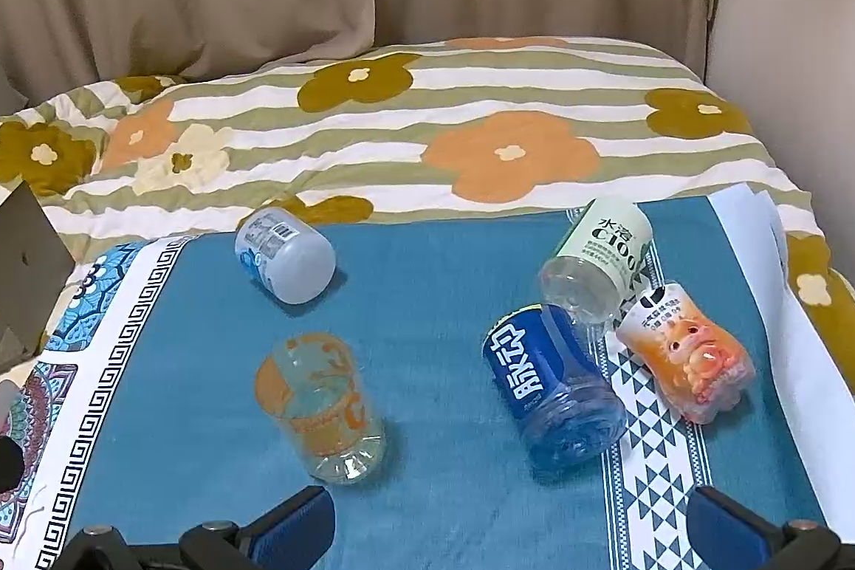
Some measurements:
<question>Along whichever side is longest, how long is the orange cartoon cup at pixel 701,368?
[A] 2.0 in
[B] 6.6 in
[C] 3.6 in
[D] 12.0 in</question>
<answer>[C]</answer>
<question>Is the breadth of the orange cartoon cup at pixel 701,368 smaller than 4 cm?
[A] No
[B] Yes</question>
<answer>[A]</answer>
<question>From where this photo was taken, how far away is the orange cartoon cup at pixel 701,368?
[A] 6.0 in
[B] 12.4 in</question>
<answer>[B]</answer>
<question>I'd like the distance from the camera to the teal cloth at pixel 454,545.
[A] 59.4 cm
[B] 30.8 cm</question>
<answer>[B]</answer>
